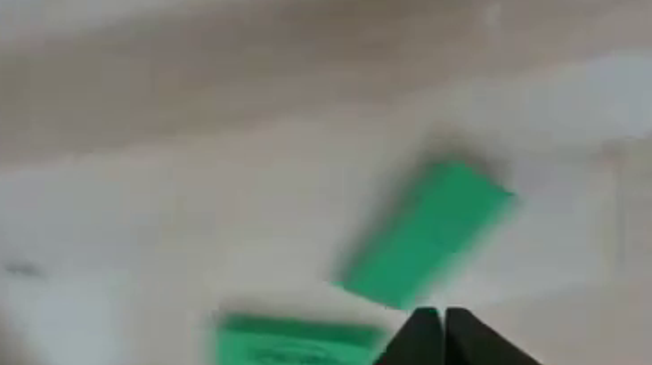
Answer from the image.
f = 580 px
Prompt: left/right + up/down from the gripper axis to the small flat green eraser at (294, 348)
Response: 39 mm left, 34 mm down

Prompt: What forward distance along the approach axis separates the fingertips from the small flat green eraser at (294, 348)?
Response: About 53 mm

